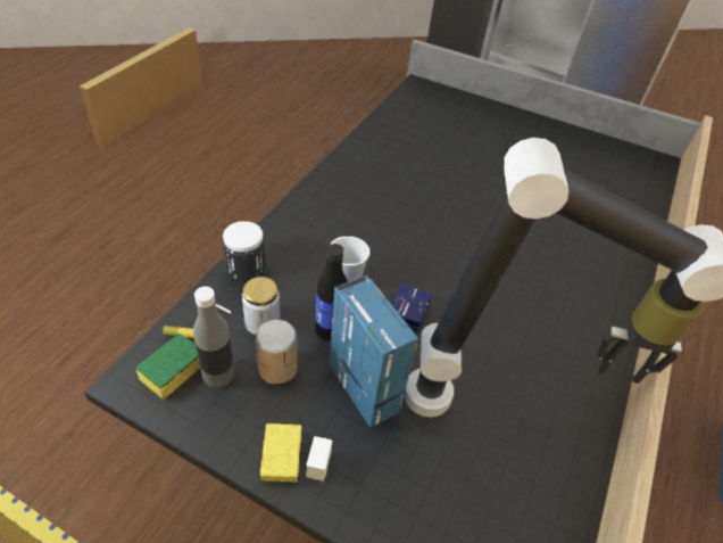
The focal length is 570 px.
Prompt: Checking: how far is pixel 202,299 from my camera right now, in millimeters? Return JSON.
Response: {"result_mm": 904}

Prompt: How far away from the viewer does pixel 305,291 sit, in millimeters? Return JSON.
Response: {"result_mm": 1239}

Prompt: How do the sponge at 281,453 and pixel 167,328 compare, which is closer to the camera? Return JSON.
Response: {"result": "sponge at 281,453"}

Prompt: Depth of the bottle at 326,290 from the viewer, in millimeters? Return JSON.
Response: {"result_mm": 1051}

